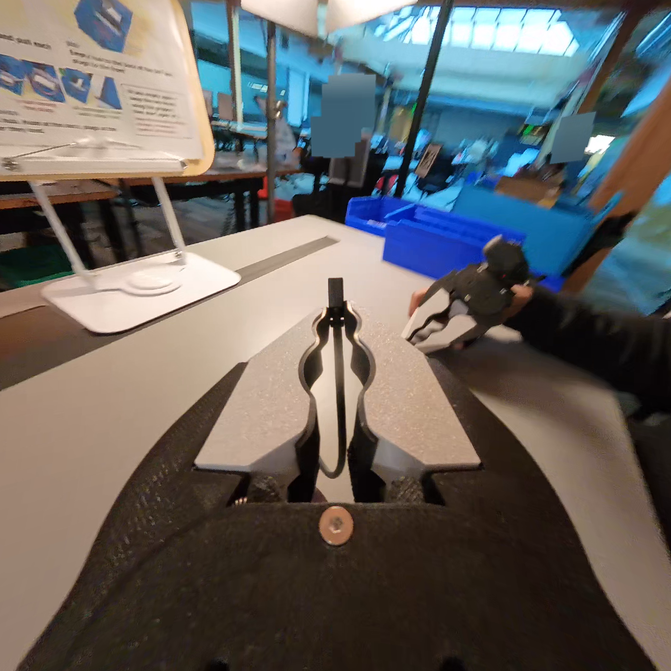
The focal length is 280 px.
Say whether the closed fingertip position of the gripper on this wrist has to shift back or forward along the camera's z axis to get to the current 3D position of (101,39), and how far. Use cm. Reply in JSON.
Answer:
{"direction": "forward", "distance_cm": 17.7}

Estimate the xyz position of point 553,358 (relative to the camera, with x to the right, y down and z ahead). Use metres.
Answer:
(0.345, 0.036, 0.445)

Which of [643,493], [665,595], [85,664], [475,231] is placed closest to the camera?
[85,664]

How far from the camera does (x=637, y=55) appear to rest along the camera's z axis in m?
4.01

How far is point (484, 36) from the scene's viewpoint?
15.544 feet

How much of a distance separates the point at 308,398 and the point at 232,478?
1.09 inches

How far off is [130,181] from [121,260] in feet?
1.95

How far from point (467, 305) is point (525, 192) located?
0.89m

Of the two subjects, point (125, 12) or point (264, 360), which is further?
point (125, 12)

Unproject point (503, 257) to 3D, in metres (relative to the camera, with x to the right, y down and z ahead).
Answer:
(0.171, -0.080, 0.288)

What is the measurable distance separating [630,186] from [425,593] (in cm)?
194.3

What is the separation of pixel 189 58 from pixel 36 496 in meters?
0.55

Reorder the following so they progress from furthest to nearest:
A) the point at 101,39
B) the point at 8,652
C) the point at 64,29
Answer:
1. the point at 101,39
2. the point at 64,29
3. the point at 8,652

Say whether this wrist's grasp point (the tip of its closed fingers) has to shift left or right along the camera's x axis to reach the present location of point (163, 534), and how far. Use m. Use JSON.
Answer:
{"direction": "left", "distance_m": 0.032}

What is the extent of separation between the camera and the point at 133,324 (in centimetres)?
35.9

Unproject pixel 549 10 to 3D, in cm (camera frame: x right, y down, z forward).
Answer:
(304.4, -462.8, 401.0)

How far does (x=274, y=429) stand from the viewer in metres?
0.07

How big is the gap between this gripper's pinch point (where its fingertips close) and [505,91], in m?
7.13

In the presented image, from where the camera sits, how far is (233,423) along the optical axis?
2.91 inches

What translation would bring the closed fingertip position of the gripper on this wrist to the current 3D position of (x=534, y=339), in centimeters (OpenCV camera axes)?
(31.1, 2.2, 28.8)

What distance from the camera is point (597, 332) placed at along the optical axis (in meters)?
0.40

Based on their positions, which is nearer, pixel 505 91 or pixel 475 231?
pixel 475 231

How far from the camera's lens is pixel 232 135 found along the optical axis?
4.56m

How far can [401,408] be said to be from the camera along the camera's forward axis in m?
0.08

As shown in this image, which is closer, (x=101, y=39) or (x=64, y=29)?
(x=64, y=29)

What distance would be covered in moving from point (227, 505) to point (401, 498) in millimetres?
36

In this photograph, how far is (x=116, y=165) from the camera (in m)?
0.36
